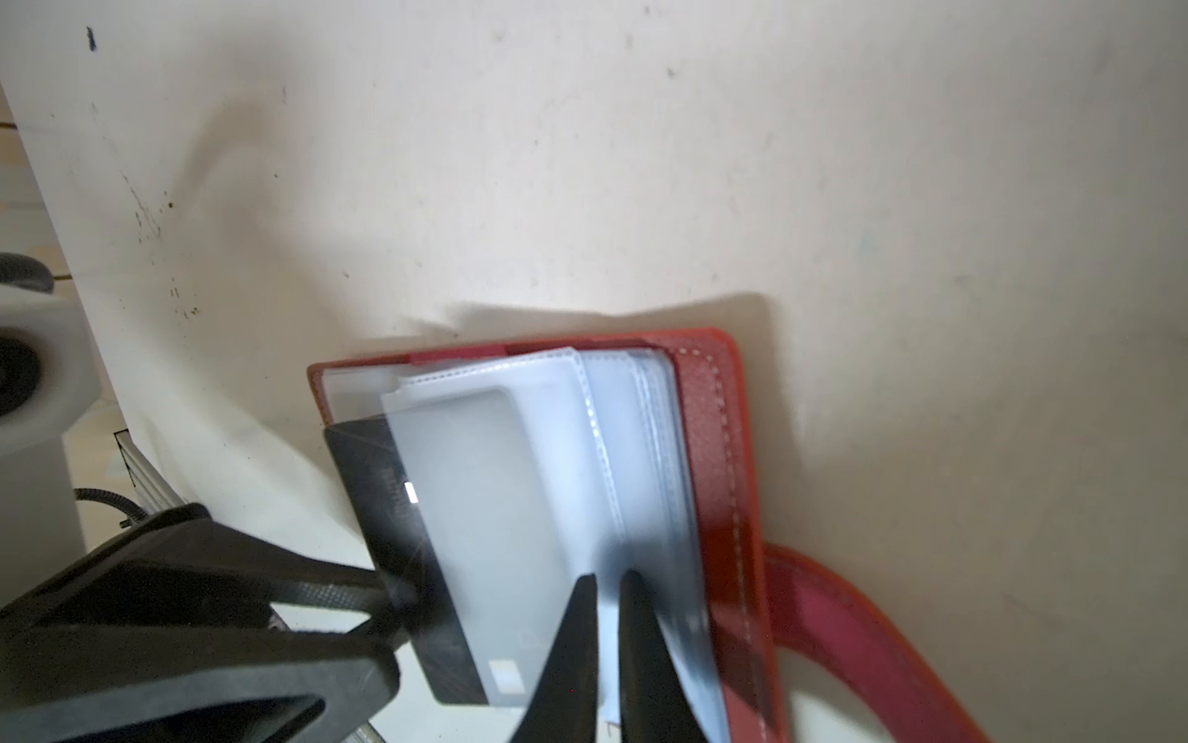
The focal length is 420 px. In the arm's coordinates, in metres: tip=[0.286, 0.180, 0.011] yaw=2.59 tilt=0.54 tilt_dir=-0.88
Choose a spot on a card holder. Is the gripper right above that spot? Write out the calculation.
Card holder: pixel (711, 450)
Going straight down, the gripper lands at: (616, 586)
Error right in the picture ≈ 0.019 m
Error up in the picture ≈ 0.039 m
Picture right, in the arm's axes = (cos(yaw), sin(yaw)) = (cos(2.59), sin(2.59)) = (-0.852, 0.524)
Picture up, in the arm's axes = (-sin(yaw), cos(yaw)) = (-0.524, -0.852)
Move = error right × picture right + error up × picture up = 0.019 × (-0.852, 0.524) + 0.039 × (-0.524, -0.852) = (-0.037, -0.023) m
New position = tip + move = (0.286, 0.180) + (-0.037, -0.023) = (0.249, 0.157) m
Distance to move = √((-0.037)² + (-0.023)²) = 0.044 m
Lined up (within 0.02 m)? 0.044 ≥ 0.02, so no
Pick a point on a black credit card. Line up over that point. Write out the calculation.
Black credit card: pixel (385, 476)
Going straight down, the gripper lands at: (616, 586)
Error right in the picture ≈ -0.069 m
Error up in the picture ≈ 0.011 m
Picture right, in the arm's axes = (cos(yaw), sin(yaw)) = (cos(2.59), sin(2.59)) = (-0.852, 0.524)
Picture up, in the arm's axes = (-sin(yaw), cos(yaw)) = (-0.524, -0.852)
Move = error right × picture right + error up × picture up = -0.069 × (-0.852, 0.524) + 0.011 × (-0.524, -0.852) = (0.053, -0.046) m
New position = tip + move = (0.286, 0.180) + (0.053, -0.046) = (0.339, 0.134) m
Distance to move = √(0.053² + (-0.046)²) = 0.070 m
Lined up to begin with (within 0.02 m)? 0.070 ≥ 0.02, so no
